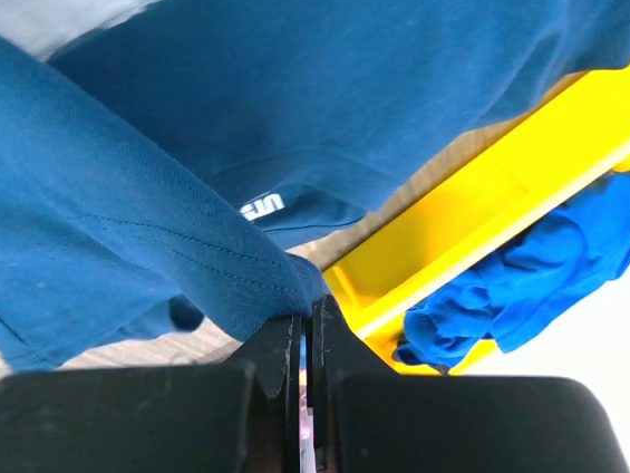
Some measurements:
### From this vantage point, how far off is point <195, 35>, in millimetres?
162 mm

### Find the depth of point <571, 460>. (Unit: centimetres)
3.0 cm

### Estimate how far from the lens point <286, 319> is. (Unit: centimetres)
11.0 cm

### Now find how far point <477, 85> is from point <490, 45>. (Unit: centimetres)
1.9 cm

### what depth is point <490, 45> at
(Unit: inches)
8.0 in

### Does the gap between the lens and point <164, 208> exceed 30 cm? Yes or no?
no

